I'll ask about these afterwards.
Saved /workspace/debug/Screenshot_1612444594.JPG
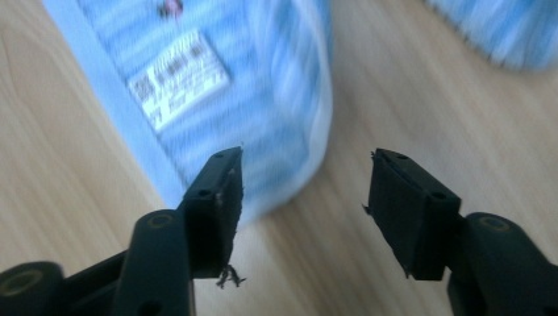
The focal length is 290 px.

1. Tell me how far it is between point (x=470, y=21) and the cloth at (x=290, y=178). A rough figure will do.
Approx. 0.11 m.
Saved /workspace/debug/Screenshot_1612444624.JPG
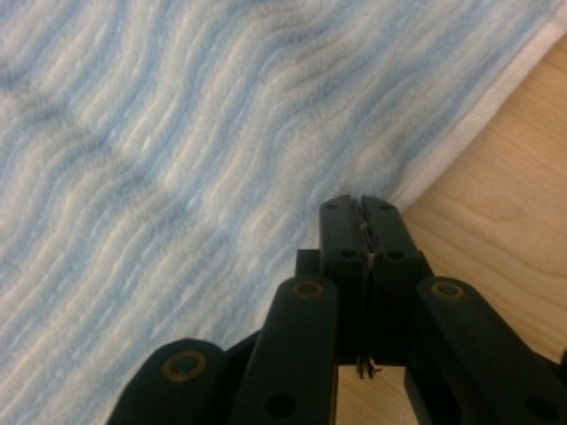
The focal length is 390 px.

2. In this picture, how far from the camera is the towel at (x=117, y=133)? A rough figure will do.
Approx. 0.14 m.
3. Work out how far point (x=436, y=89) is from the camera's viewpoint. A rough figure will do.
Approx. 0.13 m.
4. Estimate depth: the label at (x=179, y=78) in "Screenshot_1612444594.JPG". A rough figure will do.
Approx. 0.13 m.
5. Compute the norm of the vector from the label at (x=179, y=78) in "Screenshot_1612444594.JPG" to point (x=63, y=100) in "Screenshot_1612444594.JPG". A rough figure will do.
Approx. 0.06 m.
